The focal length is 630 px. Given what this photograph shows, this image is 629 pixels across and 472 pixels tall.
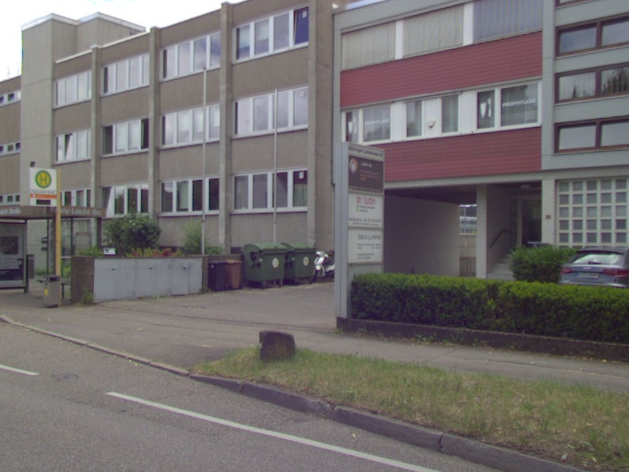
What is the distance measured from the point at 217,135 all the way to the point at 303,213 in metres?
5.87

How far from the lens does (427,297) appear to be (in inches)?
404

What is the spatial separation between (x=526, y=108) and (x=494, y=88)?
123cm

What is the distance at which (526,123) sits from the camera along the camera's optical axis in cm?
2127

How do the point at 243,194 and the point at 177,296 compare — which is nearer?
the point at 177,296

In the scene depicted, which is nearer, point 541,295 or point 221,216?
point 541,295

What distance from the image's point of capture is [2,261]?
18.2 m

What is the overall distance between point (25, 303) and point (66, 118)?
23555 millimetres

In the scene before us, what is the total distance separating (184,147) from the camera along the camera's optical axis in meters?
29.6

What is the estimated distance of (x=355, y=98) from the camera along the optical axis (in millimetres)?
24989

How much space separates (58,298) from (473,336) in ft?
33.7

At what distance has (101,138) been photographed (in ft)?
110

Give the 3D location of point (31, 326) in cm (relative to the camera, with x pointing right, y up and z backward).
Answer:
(-538, -168, -1159)

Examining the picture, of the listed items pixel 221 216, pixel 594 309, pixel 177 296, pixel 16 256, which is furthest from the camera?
pixel 221 216

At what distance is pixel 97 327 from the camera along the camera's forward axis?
36.4ft

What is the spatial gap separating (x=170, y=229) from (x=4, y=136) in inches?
681

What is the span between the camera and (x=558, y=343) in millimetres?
8945

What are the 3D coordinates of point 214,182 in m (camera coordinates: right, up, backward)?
(-5.45, 2.81, -34.09)

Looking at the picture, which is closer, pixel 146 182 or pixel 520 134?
pixel 520 134

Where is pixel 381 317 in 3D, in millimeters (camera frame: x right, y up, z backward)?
(1066, -1302, -10569)

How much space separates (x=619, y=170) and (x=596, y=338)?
515 inches

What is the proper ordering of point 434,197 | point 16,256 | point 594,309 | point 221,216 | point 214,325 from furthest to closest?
point 434,197
point 221,216
point 16,256
point 214,325
point 594,309

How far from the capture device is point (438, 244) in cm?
3266
